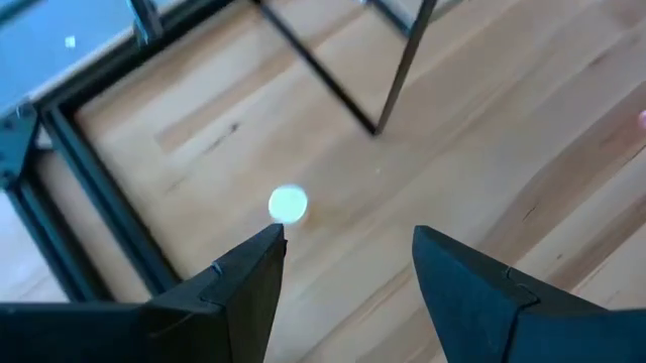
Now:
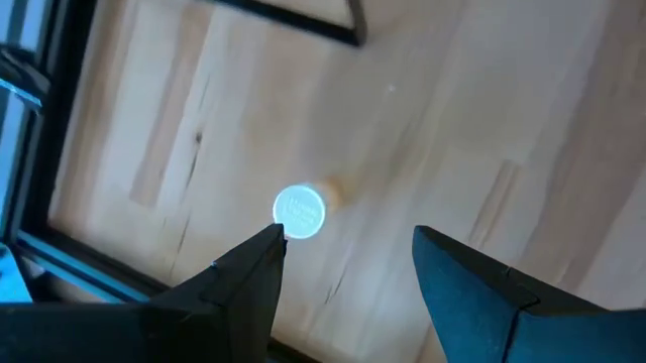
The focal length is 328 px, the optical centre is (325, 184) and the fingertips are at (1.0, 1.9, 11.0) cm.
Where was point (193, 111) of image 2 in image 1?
[240, 110]
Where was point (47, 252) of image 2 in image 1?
[66, 135]
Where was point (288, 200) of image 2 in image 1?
[284, 193]
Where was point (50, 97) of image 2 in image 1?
[154, 39]
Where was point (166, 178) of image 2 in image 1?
[190, 141]
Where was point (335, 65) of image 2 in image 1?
[351, 139]
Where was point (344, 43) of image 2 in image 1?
[366, 129]
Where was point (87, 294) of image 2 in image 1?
[73, 183]
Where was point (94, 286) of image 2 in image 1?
[85, 180]
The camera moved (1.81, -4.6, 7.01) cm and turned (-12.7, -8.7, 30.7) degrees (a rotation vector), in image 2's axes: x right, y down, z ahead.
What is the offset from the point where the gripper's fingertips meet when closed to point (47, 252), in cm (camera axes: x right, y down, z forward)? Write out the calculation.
Same point in image 1: (66, 135)
Lens distortion: small
Corrected for the turn = (66, 135) rotated by (12.7, 8.7, -30.7) degrees = (127, 188)
Shift in x = 127 − 47 = 80 px
Pixels from centre = 127 − 325 = -198 px
Depth = (focal length × move right − pixels from centre × move ahead) / shift = (328 × 1.81 − (-198) × 7.01) / 80 = (593.68 − (-1387.98)) / 80 = 1981.66 / 80 = 24.8 cm
Right of the camera ≈ -21.3 cm
Down from the camera ≈ 5.2 cm
From the fingertips = (right, down, depth) − fingertips = (-21.3, 5.2, 24.8) − (1.0, 1.9, 11.0) = (-22.3, 3.3, 13.8) cm
If I closed now, would that point be between the fingertips? no
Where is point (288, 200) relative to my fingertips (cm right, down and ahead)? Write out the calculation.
Same point in image 1: (284, 193)
Lens distortion: small
Corrected for the turn = (284, 193) rotated by (12.7, 8.7, -30.7) degrees = (323, 130)
Shift in y = 130 − 200 = -70 px
Pixels from centre = 130 − 184 = -54 px
Depth = (focal length × move down − pixels from centre × move ahead) / shift = (328 × (-4.6) − (-54) × 7.01) / (-70) = (-1508.8 − (-378.54)) / (-70) = -1130.26 / (-70) = 16.1 cm
Right of the camera = (x − centre x) × depth / focal length = (288 − 325) × 16.1 / 328 = -1.8 cm
Down from the camera = (y − centre y) × depth / focal length = (200 − 184) × 16.1 / 328 = 0.8 cm
From the fingertips = (right, down, depth) − fingertips = (-1.8, 0.8, 16.1) − (1.0, 1.9, 11.0) = (-2.8, -1.1, 5.1) cm
If I closed now, would that point be between the fingertips? no
